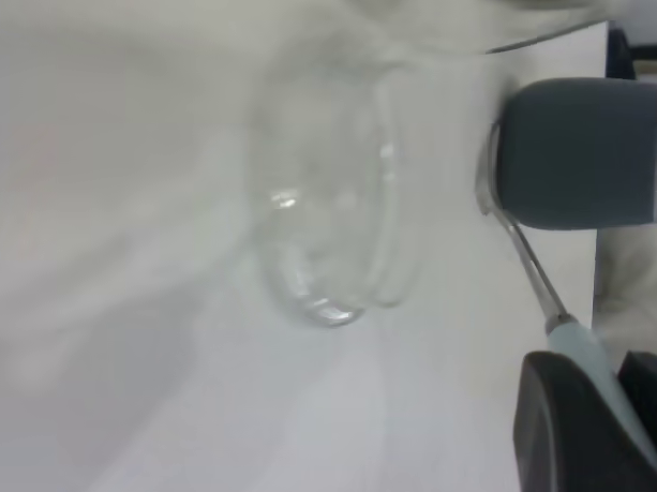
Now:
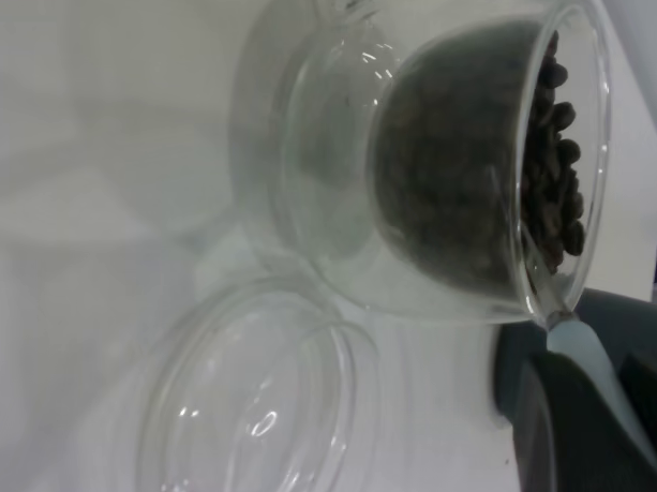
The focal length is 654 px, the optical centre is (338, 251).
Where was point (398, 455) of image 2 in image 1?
[433, 243]
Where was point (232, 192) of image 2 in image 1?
out of view
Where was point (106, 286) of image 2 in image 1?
[200, 35]
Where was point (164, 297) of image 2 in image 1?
[245, 55]
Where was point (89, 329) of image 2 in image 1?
[193, 78]
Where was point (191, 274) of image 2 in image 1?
[262, 35]
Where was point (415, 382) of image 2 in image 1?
[440, 175]
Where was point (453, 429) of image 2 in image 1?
[471, 224]
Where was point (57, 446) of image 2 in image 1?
[187, 192]
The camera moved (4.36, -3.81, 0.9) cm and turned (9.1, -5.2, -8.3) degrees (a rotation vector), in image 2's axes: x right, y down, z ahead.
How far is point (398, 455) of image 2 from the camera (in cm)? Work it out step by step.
Same point in image 1: (433, 243)
Lens distortion: small
With the camera's turn undone = (433, 243) rotated by (-9.1, 5.2, 8.3) degrees = (489, 367)
Disparity in x = 489 - 398 = 91 px
Pixels from centre = 489 - 338 = 151 px
Depth = (focal length · move right - pixels from centre · move ahead) / disparity = (654 · 4.36 - 151 · 0.9) / 91 = (2851.44 - 135.9) / 91 = 2715.54 / 91 = 29.8 cm
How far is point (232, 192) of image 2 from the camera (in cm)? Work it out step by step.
Same point in image 1: out of view, so can't triangulate
Depth by eye ≈ 19.2 cm
